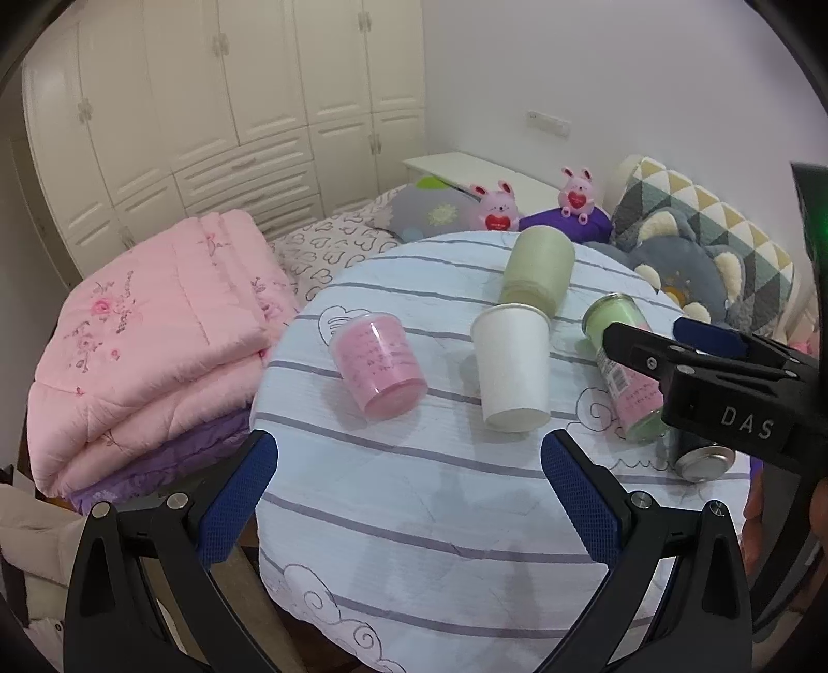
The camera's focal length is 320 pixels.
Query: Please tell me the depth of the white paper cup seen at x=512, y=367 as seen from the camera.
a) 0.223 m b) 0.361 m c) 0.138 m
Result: a)
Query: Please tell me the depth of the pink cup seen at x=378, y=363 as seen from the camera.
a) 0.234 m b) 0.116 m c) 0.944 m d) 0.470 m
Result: a)
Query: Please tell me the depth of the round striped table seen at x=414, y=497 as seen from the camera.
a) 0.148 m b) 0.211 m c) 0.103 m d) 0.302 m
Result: b)
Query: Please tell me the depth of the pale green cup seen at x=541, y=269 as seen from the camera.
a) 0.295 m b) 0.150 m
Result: a)
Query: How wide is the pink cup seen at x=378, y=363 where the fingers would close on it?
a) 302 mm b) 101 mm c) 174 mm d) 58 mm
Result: d)
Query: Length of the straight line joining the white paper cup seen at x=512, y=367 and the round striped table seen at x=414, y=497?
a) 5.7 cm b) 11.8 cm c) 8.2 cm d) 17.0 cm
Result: b)
